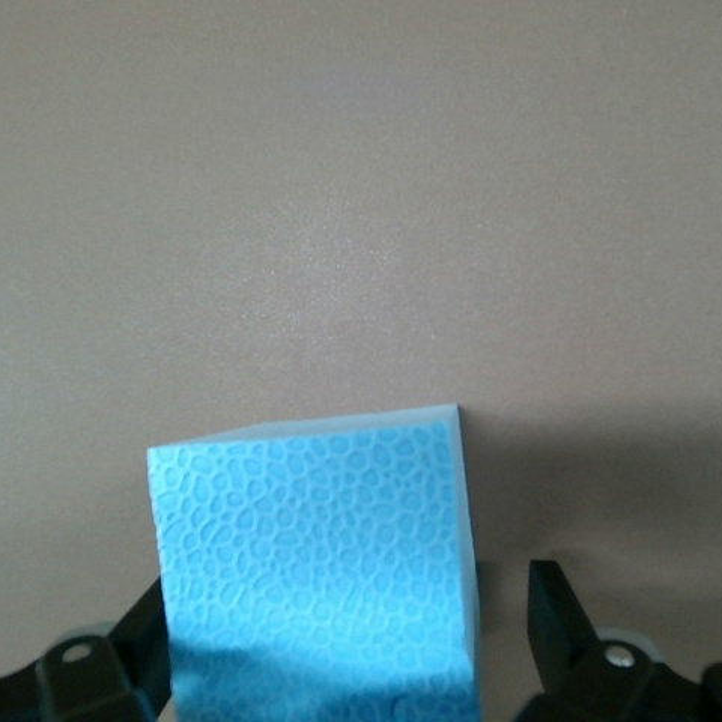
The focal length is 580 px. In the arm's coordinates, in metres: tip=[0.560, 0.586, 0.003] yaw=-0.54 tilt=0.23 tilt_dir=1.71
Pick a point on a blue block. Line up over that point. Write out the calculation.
Blue block: pixel (315, 548)
Spot straight below the gripper: (373, 575)
Gap right in the image: about 0.002 m
Gap up in the image: about 0.022 m
Image right, in the arm's axes = (cos(yaw), sin(yaw)) = (cos(-0.54), sin(-0.54)) = (0.858, -0.514)
Image up, in the arm's axes = (-sin(yaw), cos(yaw)) = (0.514, 0.858)
Move = gap right * image right + gap up * image up = 0.002 * (0.858, -0.514) + 0.022 * (0.514, 0.858) = (0.013, 0.018) m
Target = tip + move = (0.560, 0.586) + (0.013, 0.018) = (0.573, 0.604) m
Distance to move = sqrt(0.013^2 + 0.018^2) = 0.022 m
Lined up before moving (within 0.02 m)? 0.022 >= 0.02, so no
